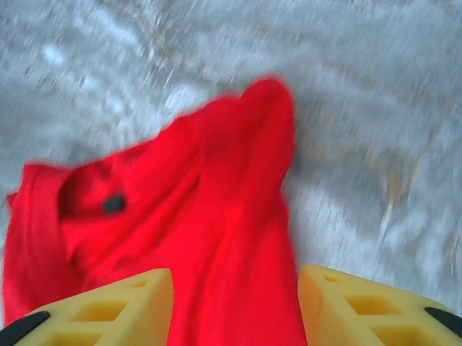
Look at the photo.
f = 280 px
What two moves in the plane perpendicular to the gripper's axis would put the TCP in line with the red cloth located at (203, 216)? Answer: Left 0.7 in / down 1.0 in
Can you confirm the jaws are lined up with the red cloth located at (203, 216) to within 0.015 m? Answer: No
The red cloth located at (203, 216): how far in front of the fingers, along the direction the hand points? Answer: 2.9 in
